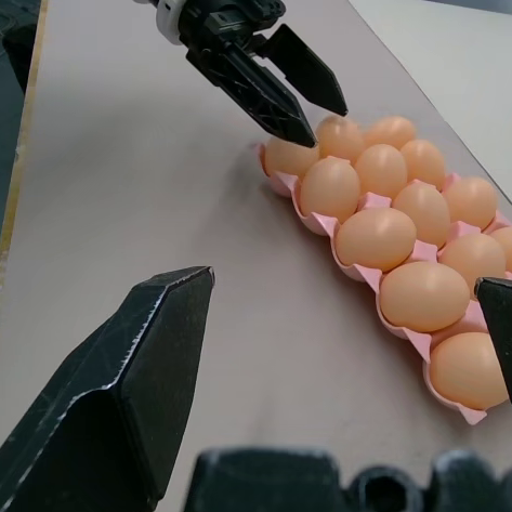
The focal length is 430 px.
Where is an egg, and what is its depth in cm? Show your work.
Location: (424, 294)
Opposite edges: (424, 262), (424, 331)
Span in the image = 331 - 262 = 69 px
Physical span ~ 3.9 cm
Depth = focal length * physical span / span in the image = 430 * 3.9 / 69 = 24.3 cm
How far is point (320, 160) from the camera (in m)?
0.300
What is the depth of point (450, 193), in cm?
32.8
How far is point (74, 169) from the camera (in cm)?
29.1
